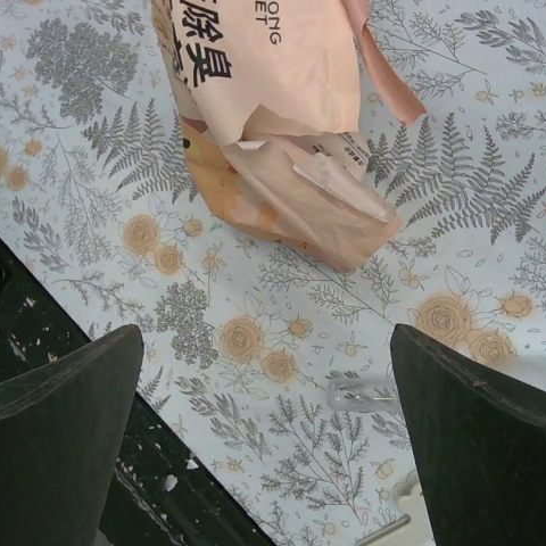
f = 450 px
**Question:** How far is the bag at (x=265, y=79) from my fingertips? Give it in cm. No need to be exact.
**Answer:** About 15 centimetres

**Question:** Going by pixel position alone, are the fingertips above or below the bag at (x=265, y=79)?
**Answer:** Below

